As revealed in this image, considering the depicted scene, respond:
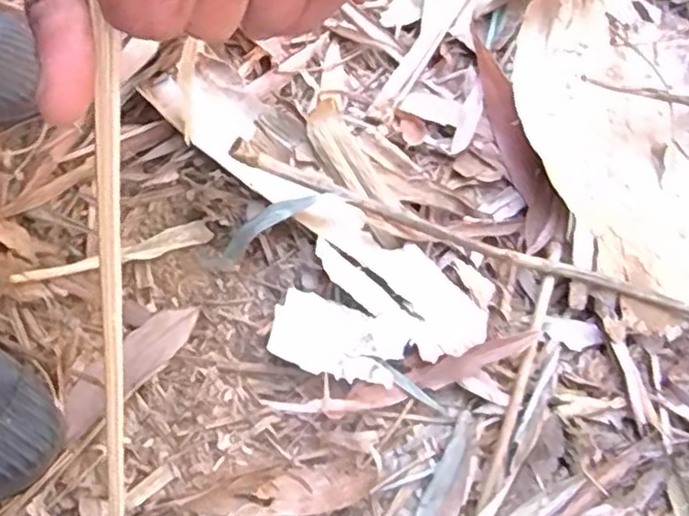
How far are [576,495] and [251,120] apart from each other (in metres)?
0.41

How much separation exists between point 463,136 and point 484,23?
0.14 m

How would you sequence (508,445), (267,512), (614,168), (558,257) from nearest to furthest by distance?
(267,512), (508,445), (558,257), (614,168)

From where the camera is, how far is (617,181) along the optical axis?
0.67m

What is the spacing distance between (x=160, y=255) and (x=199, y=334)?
75 millimetres

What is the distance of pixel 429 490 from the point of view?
0.52m

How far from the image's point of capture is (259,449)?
511 mm

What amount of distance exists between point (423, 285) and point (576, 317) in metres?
0.15

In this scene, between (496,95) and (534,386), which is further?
(496,95)

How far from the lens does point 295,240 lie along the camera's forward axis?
57.3cm

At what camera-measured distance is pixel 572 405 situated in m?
0.56

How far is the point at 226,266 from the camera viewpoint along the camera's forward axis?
1.839ft

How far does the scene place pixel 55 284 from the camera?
0.50 meters

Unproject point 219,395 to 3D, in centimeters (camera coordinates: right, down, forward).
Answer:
(-9.5, 10.4, 51.8)

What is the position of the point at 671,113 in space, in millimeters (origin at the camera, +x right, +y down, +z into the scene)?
(340, -151, 718)

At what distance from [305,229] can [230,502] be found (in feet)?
0.72

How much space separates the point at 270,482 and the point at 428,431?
0.13m

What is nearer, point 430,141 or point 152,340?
point 152,340

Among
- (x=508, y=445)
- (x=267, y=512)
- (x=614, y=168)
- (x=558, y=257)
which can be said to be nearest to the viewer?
(x=267, y=512)

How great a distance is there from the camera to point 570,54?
67.8 cm

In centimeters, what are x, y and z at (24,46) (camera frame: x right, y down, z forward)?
(-25.7, -17.0, 54.7)

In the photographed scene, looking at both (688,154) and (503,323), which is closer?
(503,323)

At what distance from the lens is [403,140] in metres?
0.62
